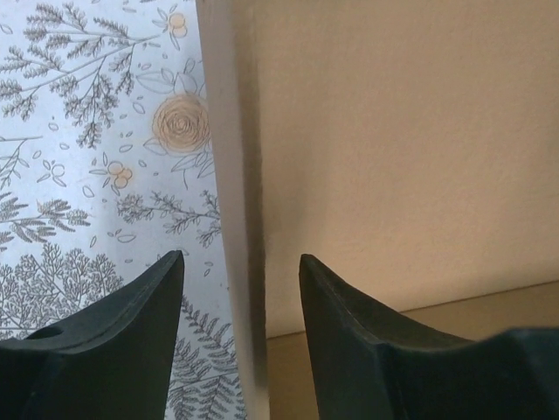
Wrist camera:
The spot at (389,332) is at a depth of 76 millimeters.
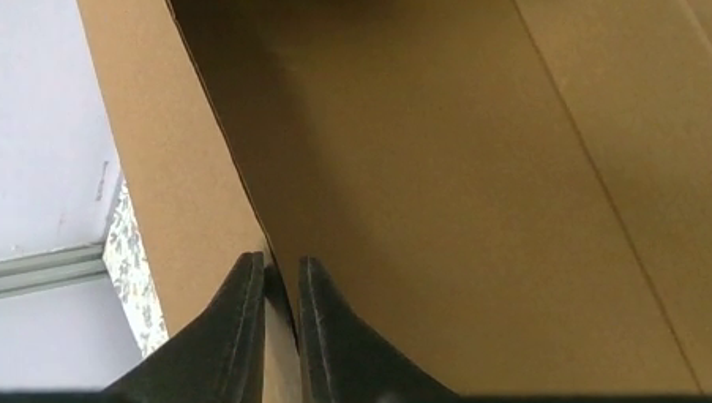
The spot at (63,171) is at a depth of 676 millimeters.
